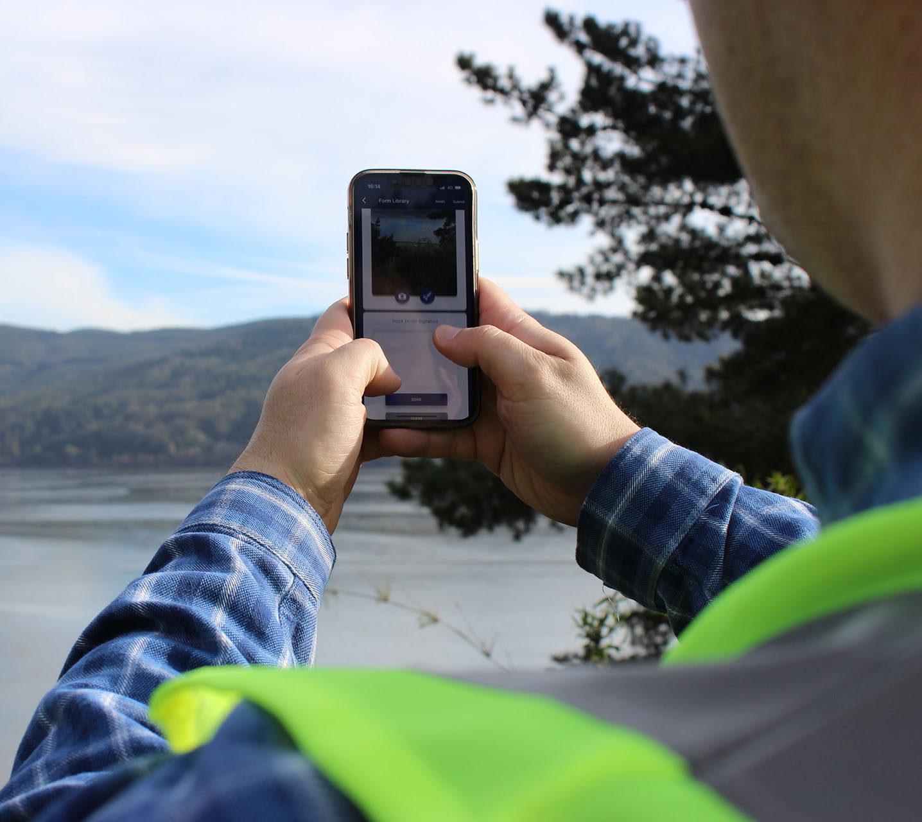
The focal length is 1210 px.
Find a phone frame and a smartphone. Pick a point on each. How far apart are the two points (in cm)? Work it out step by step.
Phone frame: pixel (473, 291), depth ≈ 70.0 cm
Smartphone: pixel (415, 289), depth ≈ 70.4 cm
Offset across the image ≈ 3.4 cm
Depth offset = 70.4 - 70.0 = 0.4 cm
Total distance = sqrt(offset across the image^2 + depth offset^2) = sqrt(3.4^2 + 0.4^2) = 3.4 cm
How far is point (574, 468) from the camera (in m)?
0.61
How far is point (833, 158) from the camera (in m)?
0.33
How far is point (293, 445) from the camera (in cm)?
56.9
